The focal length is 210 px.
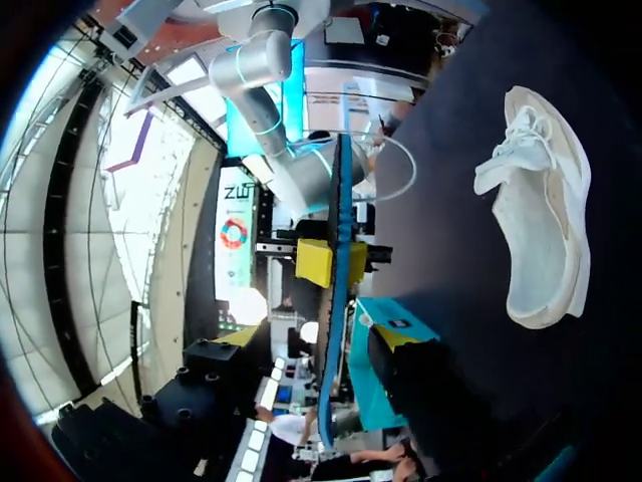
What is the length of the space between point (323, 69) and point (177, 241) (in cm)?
521.0

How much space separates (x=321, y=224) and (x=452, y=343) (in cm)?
38.0

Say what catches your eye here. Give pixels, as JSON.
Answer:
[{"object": "white shoe", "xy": [541, 231]}]

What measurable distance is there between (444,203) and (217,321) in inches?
269.98

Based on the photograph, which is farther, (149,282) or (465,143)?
(149,282)

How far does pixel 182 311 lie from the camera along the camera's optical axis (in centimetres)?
469.0

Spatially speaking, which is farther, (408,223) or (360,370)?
(360,370)

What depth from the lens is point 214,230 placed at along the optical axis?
5.99 m

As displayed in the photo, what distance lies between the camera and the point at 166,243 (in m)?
4.37

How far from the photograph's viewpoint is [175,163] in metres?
4.25

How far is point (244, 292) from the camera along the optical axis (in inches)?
215.93

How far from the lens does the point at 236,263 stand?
19.771 ft

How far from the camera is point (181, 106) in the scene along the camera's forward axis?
3594mm

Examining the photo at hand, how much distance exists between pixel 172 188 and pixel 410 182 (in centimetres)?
568.6

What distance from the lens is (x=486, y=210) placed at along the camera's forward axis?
286 mm

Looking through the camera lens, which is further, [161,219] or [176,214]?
[176,214]

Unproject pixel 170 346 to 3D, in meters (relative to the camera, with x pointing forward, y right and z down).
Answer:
(4.092, -3.913, 2.650)

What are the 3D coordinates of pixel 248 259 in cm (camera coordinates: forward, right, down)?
(608.0, -210.7, 40.6)
